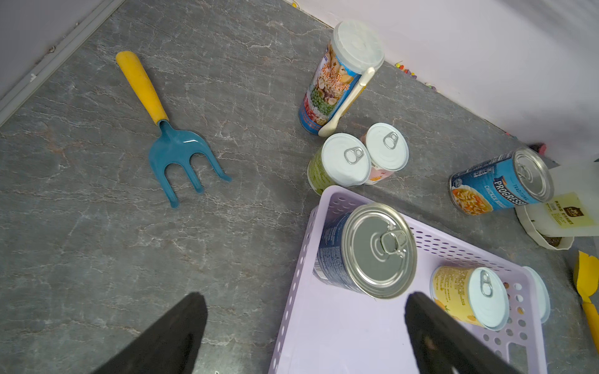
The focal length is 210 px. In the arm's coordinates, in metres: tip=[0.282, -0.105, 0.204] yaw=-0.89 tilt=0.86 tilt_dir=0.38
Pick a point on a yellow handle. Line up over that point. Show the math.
Yellow handle: at (128, 60)
Going straight down, the gripper lands at: (252, 277)
Gap right in the image: about -0.182 m
Gap up in the image: about 0.250 m
Image right, in the arm's axes = (cos(yaw), sin(yaw)) = (cos(-0.89), sin(-0.89)) = (0.629, -0.777)
Image up, in the arm's axes = (-sin(yaw), cos(yaw)) = (0.777, 0.629)
Move = gap right * image right + gap up * image up = -0.182 * (0.629, -0.777) + 0.250 * (0.777, 0.629) = (0.080, 0.299) m
Goal = tip + move = (0.282, -0.105) + (0.080, 0.299) = (0.362, 0.194) m
Length of the move = sqrt(0.080^2 + 0.299^2) = 0.310 m
Already lined up (within 0.02 m)? 0.310 >= 0.02, so no
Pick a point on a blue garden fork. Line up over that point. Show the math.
Blue garden fork: at (177, 144)
Going straight down, the gripper lands at: (252, 277)
Gap right in the image: about -0.109 m
Gap up in the image: about 0.154 m
Image right, in the arm's axes = (cos(yaw), sin(yaw)) = (cos(-0.89), sin(-0.89)) = (0.629, -0.777)
Image up, in the arm's axes = (-sin(yaw), cos(yaw)) = (0.777, 0.629)
Move = gap right * image right + gap up * image up = -0.109 * (0.629, -0.777) + 0.154 * (0.777, 0.629) = (0.051, 0.182) m
Goal = tip + move = (0.282, -0.105) + (0.051, 0.182) = (0.333, 0.077) m
Length of the move = sqrt(0.051^2 + 0.182^2) = 0.189 m
Already lined up (within 0.02 m)? 0.189 >= 0.02, so no
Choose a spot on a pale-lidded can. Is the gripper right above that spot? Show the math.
Pale-lidded can: at (367, 248)
Going straight down, the gripper lands at: (252, 277)
Gap right in the image: about 0.092 m
Gap up in the image: about 0.029 m
Image right, in the arm's axes = (cos(yaw), sin(yaw)) = (cos(-0.89), sin(-0.89)) = (0.629, -0.777)
Image up, in the arm's axes = (-sin(yaw), cos(yaw)) = (0.777, 0.629)
Move = gap right * image right + gap up * image up = 0.092 * (0.629, -0.777) + 0.029 * (0.777, 0.629) = (0.080, -0.053) m
Goal = tip + move = (0.282, -0.105) + (0.080, -0.053) = (0.362, -0.158) m
Length of the move = sqrt(0.080^2 + (-0.053)^2) = 0.096 m
Lined up (within 0.02 m)? 0.096 >= 0.02, so no
